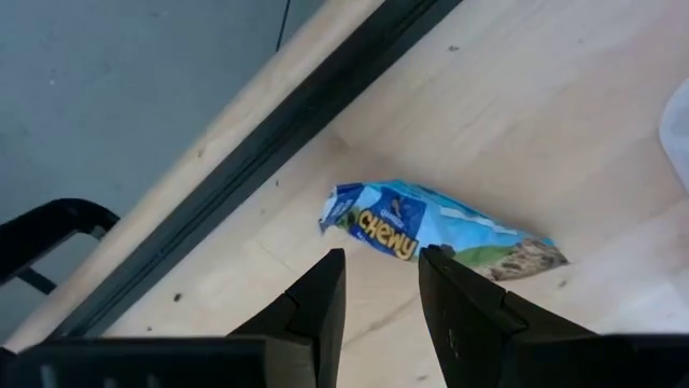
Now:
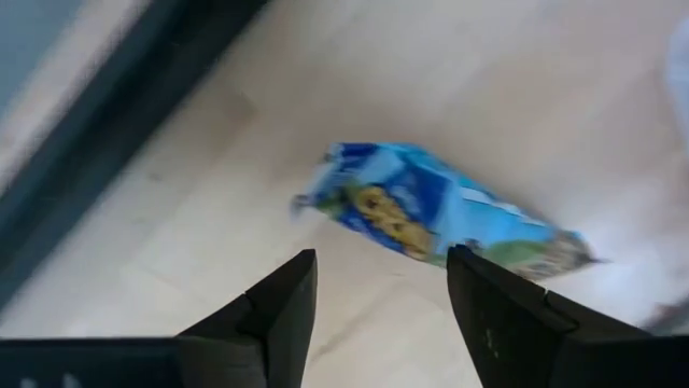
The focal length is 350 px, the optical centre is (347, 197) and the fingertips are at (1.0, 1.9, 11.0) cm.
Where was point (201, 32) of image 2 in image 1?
[326, 103]
